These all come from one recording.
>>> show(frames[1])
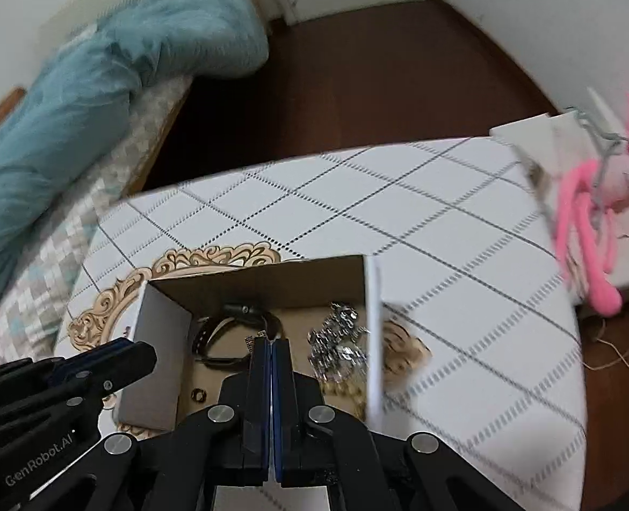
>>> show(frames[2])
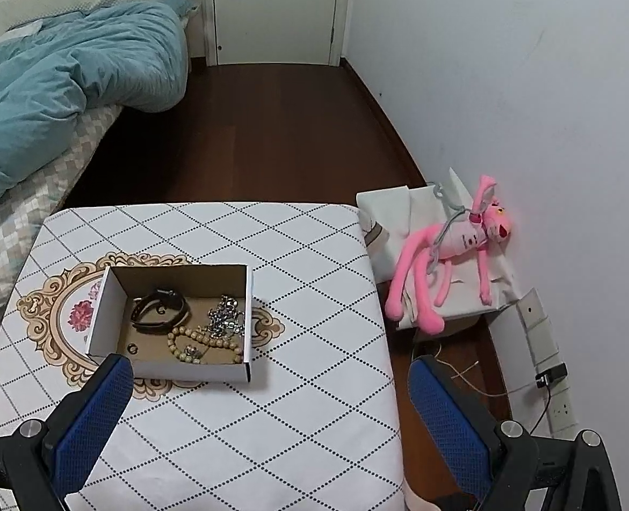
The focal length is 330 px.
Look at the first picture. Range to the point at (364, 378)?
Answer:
I'd estimate 22.7 centimetres.
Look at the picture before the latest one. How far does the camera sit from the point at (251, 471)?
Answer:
Close to 6.4 centimetres.
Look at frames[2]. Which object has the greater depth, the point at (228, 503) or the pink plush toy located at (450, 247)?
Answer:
I'd go with the pink plush toy located at (450, 247).
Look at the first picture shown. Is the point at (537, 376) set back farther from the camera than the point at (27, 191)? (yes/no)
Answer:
No
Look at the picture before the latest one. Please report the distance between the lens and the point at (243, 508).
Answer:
About 19.4 centimetres.
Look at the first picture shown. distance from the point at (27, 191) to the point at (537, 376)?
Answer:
The distance is about 65.8 centimetres.
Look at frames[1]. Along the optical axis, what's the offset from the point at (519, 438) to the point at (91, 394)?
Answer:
Estimated -7.3 centimetres.
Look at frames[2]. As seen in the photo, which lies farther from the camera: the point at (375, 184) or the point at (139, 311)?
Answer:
The point at (375, 184) sits farther back.
